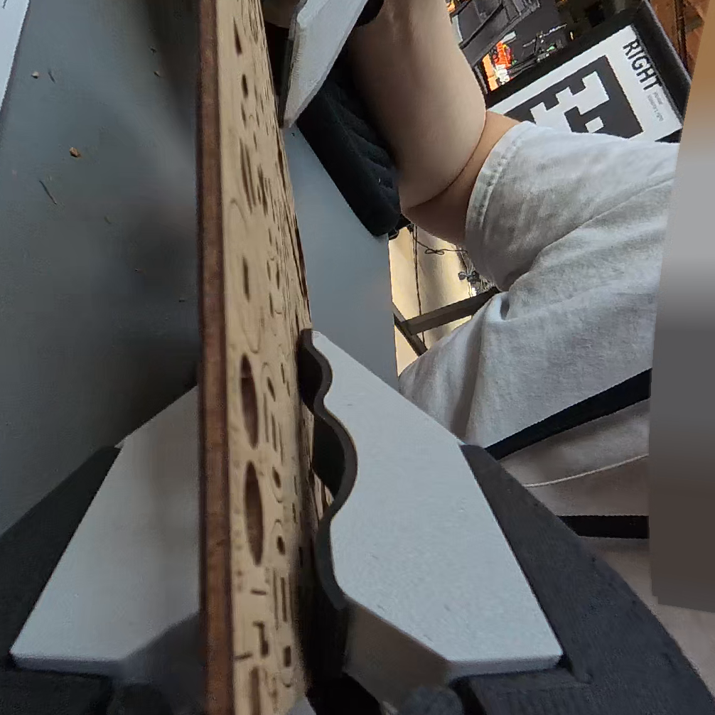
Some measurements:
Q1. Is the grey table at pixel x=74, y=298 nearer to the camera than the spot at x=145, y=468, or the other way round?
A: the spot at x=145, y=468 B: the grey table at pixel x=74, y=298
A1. A

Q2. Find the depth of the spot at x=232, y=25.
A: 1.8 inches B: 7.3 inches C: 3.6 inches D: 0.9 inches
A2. C

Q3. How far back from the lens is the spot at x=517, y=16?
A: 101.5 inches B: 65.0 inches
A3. A

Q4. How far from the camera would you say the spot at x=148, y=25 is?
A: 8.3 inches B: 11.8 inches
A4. A

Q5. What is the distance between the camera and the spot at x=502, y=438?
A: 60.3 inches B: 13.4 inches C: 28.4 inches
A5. B

